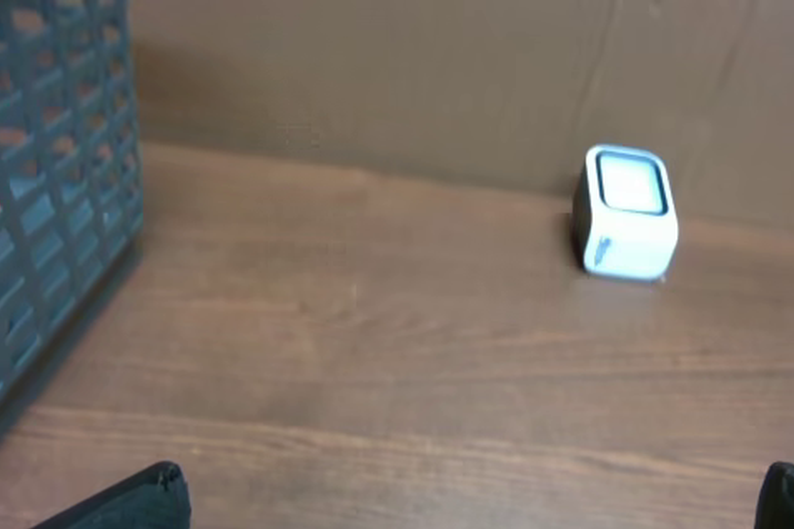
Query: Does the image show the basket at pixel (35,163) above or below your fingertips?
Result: above
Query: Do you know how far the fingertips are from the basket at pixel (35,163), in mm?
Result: 321
